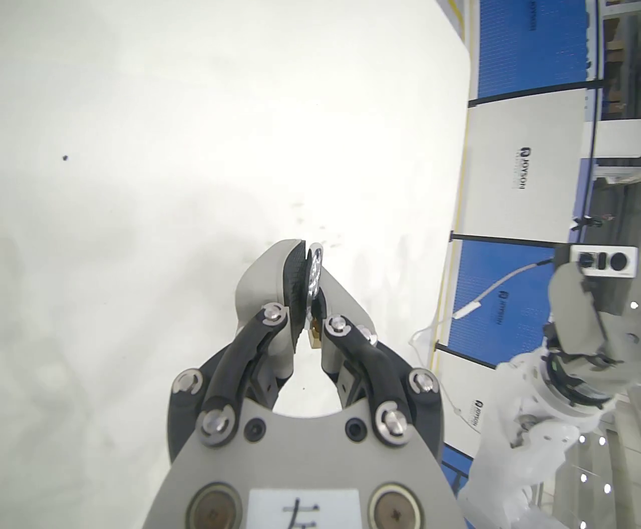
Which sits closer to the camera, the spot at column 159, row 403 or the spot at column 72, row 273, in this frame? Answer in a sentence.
The spot at column 159, row 403 and the spot at column 72, row 273 differ in depth, and the closer of them is the spot at column 72, row 273.

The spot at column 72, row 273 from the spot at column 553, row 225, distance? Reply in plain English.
Straight-line distance, the spot at column 72, row 273 to the spot at column 553, row 225: 2.966 m.

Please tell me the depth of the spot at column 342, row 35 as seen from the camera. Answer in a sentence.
From the viewpoint of this photo, the spot at column 342, row 35 is 0.186 m away.

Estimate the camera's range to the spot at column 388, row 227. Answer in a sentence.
The range from the camera to the spot at column 388, row 227 is 0.306 m.

